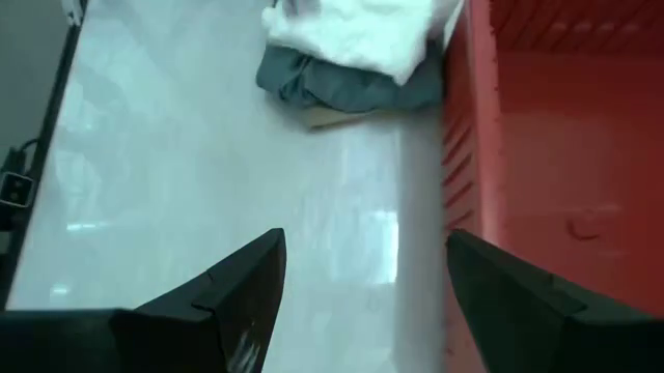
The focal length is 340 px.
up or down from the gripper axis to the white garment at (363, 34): up
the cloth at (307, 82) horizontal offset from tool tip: 5 centimetres to the left
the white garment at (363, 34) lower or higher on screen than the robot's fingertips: higher
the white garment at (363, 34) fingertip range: 43 centimetres
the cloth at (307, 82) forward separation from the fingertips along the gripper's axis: 40 centimetres
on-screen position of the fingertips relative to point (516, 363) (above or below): above
